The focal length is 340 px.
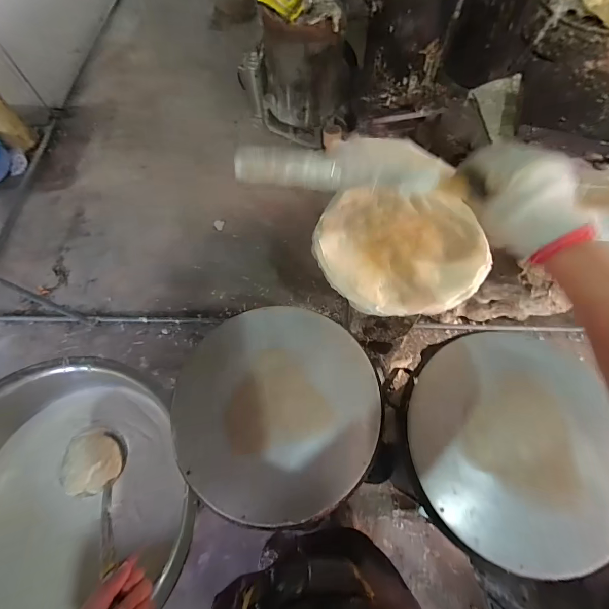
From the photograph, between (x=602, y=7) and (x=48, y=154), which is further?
(x=48, y=154)

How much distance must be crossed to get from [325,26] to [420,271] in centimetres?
126.4

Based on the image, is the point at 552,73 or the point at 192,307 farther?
the point at 192,307

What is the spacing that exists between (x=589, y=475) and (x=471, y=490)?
20.5 centimetres

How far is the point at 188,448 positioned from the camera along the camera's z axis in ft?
2.134

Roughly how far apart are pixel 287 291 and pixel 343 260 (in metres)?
0.929

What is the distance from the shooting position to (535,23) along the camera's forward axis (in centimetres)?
116.1

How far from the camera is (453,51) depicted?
5.950ft

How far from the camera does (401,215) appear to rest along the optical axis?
0.831 metres

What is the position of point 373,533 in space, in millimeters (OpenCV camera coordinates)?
(260, 855, 1317)

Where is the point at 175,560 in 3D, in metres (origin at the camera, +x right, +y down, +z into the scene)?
(-0.233, 0.463, 0.647)

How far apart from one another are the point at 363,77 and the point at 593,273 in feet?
6.216

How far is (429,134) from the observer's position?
2057 mm

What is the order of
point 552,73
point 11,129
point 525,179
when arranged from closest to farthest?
point 525,179, point 552,73, point 11,129

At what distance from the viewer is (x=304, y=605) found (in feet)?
1.573

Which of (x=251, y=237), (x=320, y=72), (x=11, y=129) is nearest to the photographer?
(x=320, y=72)

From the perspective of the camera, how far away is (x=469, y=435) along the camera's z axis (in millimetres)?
631

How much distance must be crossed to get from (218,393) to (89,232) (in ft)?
5.497

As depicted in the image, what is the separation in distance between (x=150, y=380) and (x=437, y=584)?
4.363 ft

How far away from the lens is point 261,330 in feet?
2.481

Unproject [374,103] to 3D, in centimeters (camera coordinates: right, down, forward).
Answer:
(37.4, -106.4, 177.4)

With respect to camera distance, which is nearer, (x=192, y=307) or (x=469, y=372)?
(x=469, y=372)

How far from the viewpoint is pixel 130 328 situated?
159.3 cm
